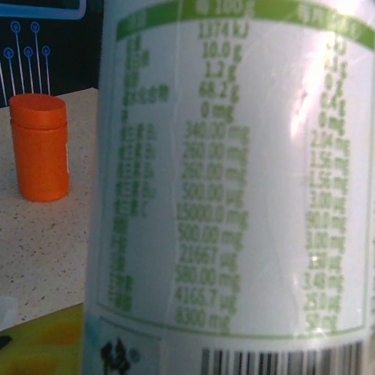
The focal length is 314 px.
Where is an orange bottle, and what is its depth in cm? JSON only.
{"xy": [39, 148], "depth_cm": 31.7}
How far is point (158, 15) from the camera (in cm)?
4.5
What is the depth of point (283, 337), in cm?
4.3
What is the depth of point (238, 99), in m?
0.043
